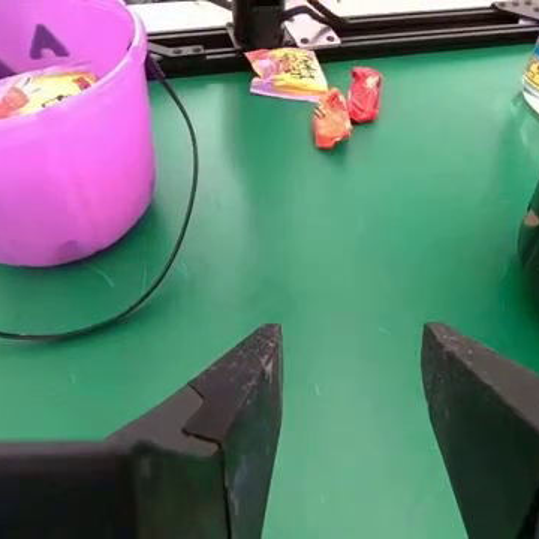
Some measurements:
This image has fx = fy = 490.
[request] Not the length, the width: how wide is the yellow candy packet @ [288, 80]? I need it in inches.
[reply] about 2.7 in
[request] Depth check: which is nearer the camera, the yellow candy packet @ [288, 80] or the purple bucket?
[reply] the purple bucket
